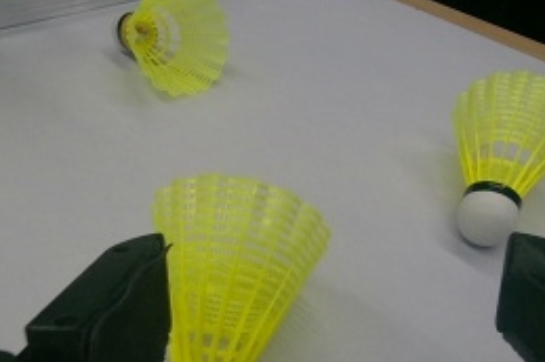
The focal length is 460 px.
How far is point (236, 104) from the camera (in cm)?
28.6
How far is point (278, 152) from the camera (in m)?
0.255
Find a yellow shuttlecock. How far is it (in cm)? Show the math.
Position in the image: (518, 112)
Edge pixels: (453, 118), (539, 179)
Span in pixels = sqrt((539 - 453)^2 + (179 - 118)^2) = 105 px
True span: about 5.4 cm
Distance from the camera = focal length * true span / span in pixels = 460 * 5.4 / 105 = 23.7 cm
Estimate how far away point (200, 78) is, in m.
0.296
